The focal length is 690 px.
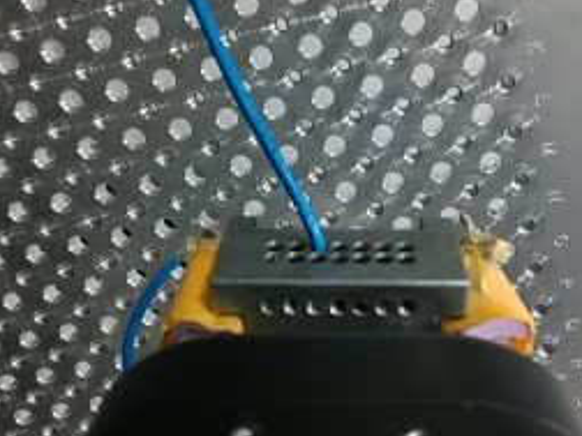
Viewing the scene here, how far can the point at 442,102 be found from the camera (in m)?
0.298

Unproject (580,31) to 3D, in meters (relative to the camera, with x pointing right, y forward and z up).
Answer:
(0.120, 0.282, 0.077)

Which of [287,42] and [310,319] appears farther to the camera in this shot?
[287,42]

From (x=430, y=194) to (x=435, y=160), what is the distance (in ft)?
0.053

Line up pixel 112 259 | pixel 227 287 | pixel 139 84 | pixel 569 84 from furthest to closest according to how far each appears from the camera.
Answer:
pixel 112 259
pixel 139 84
pixel 569 84
pixel 227 287

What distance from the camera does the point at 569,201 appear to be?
1.003 feet

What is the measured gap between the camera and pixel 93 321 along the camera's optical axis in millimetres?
354

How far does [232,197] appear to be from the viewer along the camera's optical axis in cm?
32.5

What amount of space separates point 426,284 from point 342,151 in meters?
0.202

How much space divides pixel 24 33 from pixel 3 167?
6.3 cm

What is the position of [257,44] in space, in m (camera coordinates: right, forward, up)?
(-0.014, 0.301, 0.074)

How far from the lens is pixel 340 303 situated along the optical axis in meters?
0.116

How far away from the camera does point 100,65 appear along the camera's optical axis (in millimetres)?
312

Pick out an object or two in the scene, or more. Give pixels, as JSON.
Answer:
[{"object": "blue cable", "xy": [243, 100]}, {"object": "connector", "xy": [336, 275]}]

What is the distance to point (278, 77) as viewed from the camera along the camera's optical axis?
30.4 centimetres

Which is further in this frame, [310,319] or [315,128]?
[315,128]

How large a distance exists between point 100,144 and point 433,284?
241 millimetres

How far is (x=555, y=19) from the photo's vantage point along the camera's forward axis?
0.925ft
